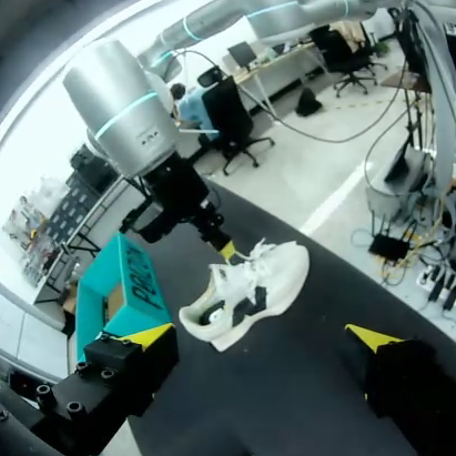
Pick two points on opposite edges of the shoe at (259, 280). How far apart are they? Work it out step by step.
Actual span ≈ 27.5 cm
Endpoints: (186, 328), (306, 250)
Apparent span = √((306 - 186)² + (328 - 250)²) = 143 px
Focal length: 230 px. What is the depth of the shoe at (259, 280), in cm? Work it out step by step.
Distance from the camera = focal length × actual span / apparent span = 230 × 27.5 / 143 = 44.2 cm
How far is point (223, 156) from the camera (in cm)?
286.2
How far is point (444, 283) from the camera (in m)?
0.798
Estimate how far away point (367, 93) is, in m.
2.368
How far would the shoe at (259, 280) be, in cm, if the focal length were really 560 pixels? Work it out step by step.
Distance from the camera = focal length × actual span / apparent span = 560 × 27.5 / 143 = 107.7 cm
